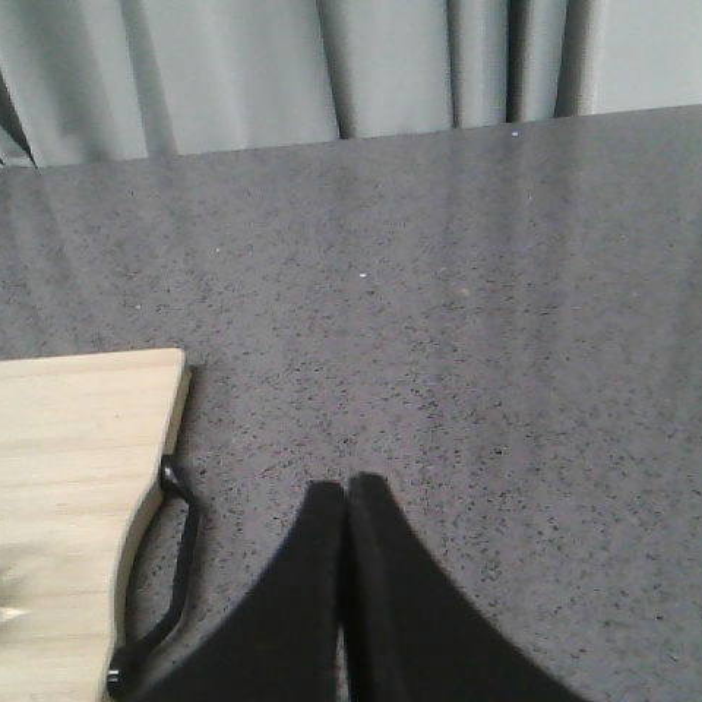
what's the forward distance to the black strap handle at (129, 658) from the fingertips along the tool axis 11.2 centimetres
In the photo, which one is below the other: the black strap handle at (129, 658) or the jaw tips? the black strap handle at (129, 658)
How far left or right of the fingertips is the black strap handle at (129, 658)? left 8.2 centimetres
